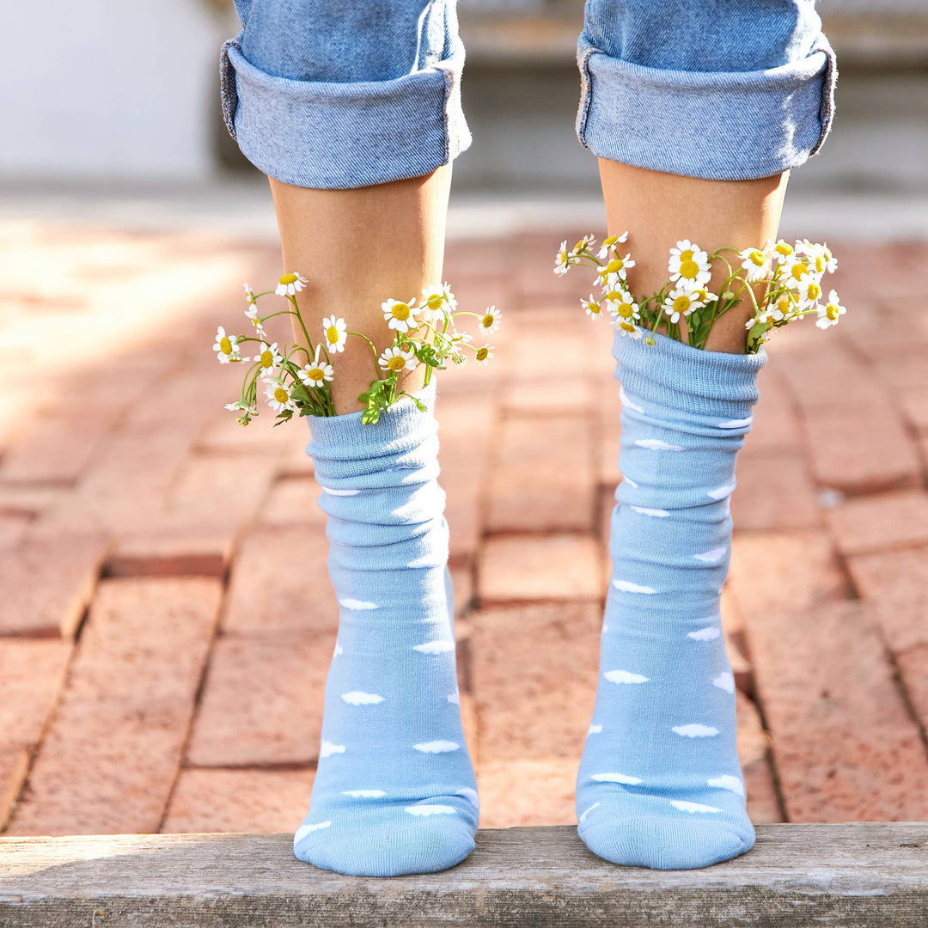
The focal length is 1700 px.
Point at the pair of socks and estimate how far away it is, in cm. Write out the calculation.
Pixel: (642, 638)
Endpoints: (326, 865), (761, 357)
Apparent size = sqrt((761 - 326)**2 + (865 - 357)**2) = 669 px
True size ~ 35.4 cm
Distance from the camera = focal length * true size / apparent size = 1700 * 35.4 / 669 = 90.0 cm
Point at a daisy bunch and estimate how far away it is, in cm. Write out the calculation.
Pixel: (693, 299)
Endpoints: (554, 271), (835, 293)
Apparent size = sqrt((835 - 554)**2 + (293 - 271)**2) = 282 px
True size ~ 14.3 cm
Distance from the camera = focal length * true size / apparent size = 1700 * 14.3 / 282 = 86.2 cm
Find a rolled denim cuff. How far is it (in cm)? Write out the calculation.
Pixel: (706, 115)
Endpoints: (578, 113), (831, 115)
Apparent size = sqrt((831 - 578)**2 + (115 - 113)**2) = 253 px
True size ~ 12.4 cm
Distance from the camera = focal length * true size / apparent size = 1700 * 12.4 / 253 = 83.3 cm
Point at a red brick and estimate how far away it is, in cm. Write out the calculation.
Pixel: (122, 711)
Endpoints: (70, 833), (183, 579)
Apparent size = sqrt((183 - 70)**2 + (833 - 579)**2) = 278 px
True size ~ 18.1 cm
Distance from the camera = focal length * true size / apparent size = 1700 * 18.1 / 278 = 110.7 cm
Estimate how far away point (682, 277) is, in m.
0.847
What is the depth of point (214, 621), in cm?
122.6
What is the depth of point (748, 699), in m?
1.108
